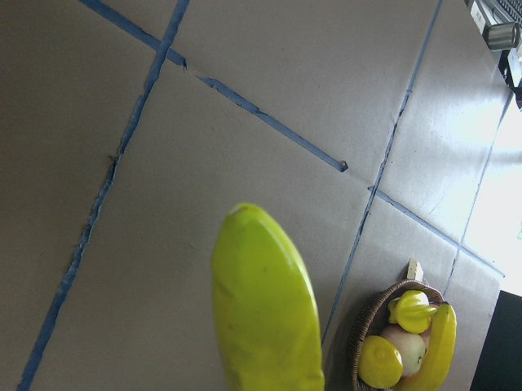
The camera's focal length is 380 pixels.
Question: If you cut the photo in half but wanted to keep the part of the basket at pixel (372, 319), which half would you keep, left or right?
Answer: right

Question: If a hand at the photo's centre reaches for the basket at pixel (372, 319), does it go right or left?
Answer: right

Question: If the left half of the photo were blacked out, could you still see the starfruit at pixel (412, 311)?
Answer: yes

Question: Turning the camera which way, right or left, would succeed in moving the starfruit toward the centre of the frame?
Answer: right

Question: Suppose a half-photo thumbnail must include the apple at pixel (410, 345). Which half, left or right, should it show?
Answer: right

